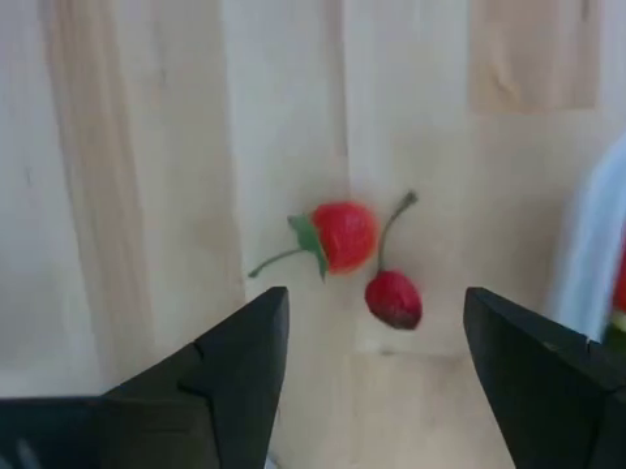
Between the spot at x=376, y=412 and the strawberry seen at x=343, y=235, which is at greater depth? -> the spot at x=376, y=412
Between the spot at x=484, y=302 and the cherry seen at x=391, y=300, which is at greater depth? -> the cherry seen at x=391, y=300
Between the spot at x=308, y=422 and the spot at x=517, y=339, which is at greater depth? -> the spot at x=308, y=422
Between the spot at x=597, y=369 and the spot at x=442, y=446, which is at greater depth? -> the spot at x=442, y=446
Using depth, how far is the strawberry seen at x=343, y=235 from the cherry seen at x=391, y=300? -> 29 mm
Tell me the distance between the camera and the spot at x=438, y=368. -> 163 mm
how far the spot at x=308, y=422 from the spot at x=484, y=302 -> 116 mm
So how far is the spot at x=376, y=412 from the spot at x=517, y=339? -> 109 mm
